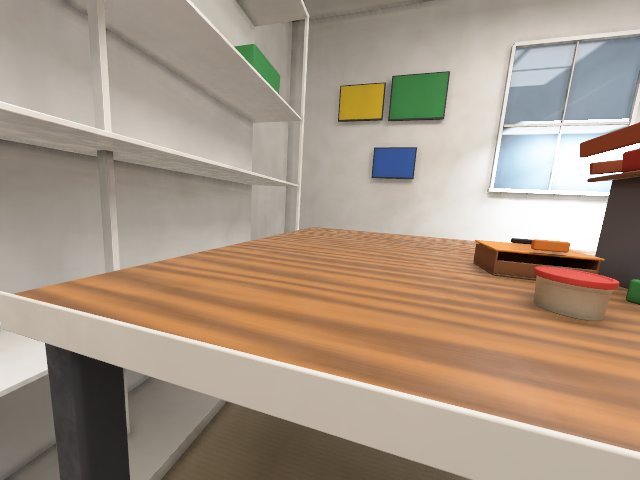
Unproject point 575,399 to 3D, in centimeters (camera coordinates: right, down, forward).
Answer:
(18.9, 11.8, 17.6)

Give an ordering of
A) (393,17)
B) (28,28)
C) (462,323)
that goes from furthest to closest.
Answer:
(393,17)
(28,28)
(462,323)

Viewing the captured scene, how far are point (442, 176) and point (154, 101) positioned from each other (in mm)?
2159

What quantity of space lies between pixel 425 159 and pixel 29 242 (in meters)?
2.48

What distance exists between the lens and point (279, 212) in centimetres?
249.8

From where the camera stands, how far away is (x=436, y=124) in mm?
2130

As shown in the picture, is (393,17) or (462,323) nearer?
(462,323)

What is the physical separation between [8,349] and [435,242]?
1346mm

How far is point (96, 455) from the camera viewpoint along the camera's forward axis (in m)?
0.34

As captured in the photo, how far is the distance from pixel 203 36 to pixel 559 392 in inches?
48.71

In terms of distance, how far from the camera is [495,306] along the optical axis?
34.9 centimetres

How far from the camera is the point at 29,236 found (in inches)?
27.88

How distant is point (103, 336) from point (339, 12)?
2992 millimetres

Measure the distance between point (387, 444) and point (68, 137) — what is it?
85.9 cm

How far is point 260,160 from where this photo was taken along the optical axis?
204.1 centimetres

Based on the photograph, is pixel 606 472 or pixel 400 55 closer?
pixel 606 472

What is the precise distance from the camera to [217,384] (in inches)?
8.16

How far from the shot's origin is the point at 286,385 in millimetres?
188

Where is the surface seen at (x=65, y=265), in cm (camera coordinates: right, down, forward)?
(-85.2, 8.5, 79.5)

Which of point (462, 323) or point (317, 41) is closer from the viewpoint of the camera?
point (462, 323)

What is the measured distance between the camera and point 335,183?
8.010 feet

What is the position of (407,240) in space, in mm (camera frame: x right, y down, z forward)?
(395, 2, 1073)

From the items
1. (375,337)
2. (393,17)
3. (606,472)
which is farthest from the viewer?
(393,17)
